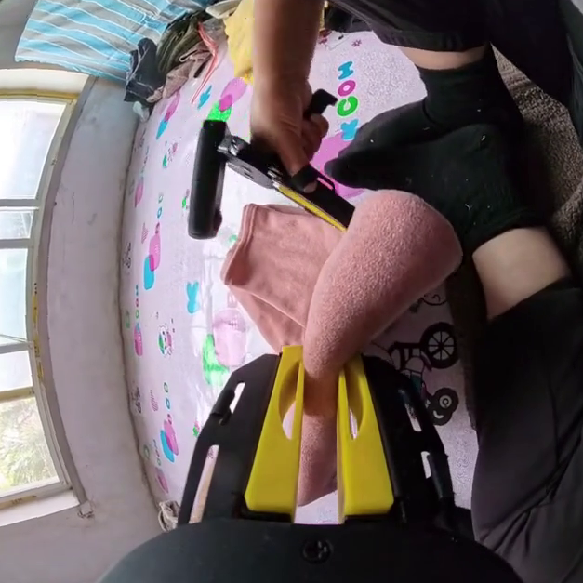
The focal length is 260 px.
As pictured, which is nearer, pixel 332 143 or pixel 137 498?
pixel 332 143

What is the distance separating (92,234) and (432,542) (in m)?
2.028

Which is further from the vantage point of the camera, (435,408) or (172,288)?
(172,288)

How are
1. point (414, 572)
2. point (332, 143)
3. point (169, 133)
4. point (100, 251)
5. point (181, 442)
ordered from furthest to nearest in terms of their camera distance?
point (100, 251) > point (169, 133) > point (181, 442) > point (332, 143) > point (414, 572)

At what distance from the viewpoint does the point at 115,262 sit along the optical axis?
1.593m

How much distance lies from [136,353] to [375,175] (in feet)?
4.895

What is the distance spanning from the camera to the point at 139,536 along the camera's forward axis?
121.9 cm

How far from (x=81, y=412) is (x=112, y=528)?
0.940 meters

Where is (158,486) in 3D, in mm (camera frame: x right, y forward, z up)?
(-937, 1290, -1243)

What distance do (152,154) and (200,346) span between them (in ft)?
3.874

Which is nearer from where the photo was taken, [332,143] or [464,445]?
[464,445]

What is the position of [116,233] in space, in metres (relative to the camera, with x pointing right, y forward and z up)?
(-1.204, 1.607, 0.454)

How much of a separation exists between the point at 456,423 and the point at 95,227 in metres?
2.071

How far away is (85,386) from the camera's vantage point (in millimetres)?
1302

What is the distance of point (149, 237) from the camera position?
119.1cm

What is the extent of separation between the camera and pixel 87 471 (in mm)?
1141

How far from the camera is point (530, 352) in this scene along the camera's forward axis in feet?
0.554

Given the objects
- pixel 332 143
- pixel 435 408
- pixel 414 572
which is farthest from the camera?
pixel 332 143

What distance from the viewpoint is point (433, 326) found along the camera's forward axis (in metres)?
0.364

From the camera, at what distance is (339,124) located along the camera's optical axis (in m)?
0.502

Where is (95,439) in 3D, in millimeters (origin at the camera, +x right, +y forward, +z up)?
(-1337, 1257, -883)

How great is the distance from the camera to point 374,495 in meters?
0.053

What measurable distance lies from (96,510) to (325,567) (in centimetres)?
222.8
